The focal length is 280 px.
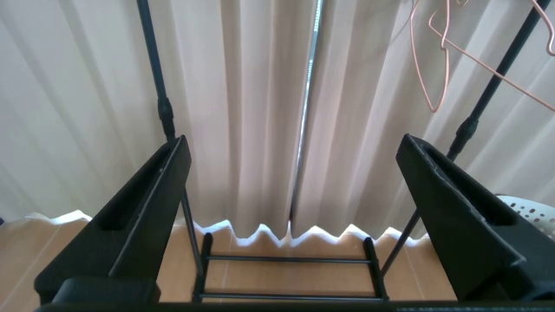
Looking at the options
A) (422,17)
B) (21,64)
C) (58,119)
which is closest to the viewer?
(422,17)

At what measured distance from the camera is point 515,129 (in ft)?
3.21

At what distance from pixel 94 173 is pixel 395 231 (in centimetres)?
141.9

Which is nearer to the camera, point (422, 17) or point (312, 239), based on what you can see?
point (422, 17)

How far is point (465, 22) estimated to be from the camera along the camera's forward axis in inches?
29.47

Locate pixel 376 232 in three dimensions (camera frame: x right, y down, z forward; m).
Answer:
(0.481, 0.368, 1.357)

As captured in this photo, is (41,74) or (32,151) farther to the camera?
(32,151)

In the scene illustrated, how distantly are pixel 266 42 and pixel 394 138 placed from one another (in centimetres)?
57.1

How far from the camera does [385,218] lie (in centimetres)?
128.2

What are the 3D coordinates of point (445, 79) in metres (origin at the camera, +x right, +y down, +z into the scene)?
(0.481, -0.215, 0.808)

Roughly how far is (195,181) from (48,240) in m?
0.83

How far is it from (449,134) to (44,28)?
1.32m

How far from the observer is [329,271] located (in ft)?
4.20

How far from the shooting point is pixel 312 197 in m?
1.21

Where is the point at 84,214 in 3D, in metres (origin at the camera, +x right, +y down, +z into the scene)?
(-0.956, 0.298, 1.427)

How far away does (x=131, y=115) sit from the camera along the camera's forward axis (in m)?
0.98

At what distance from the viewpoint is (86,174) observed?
1.22 metres

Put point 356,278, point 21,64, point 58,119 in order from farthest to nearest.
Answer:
1. point 356,278
2. point 58,119
3. point 21,64

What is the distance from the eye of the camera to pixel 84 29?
2.575 ft

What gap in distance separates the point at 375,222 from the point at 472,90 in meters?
0.68

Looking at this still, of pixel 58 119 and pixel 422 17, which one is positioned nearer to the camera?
pixel 422 17

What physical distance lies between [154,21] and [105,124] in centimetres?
45.7

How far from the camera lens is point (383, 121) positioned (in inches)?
39.07
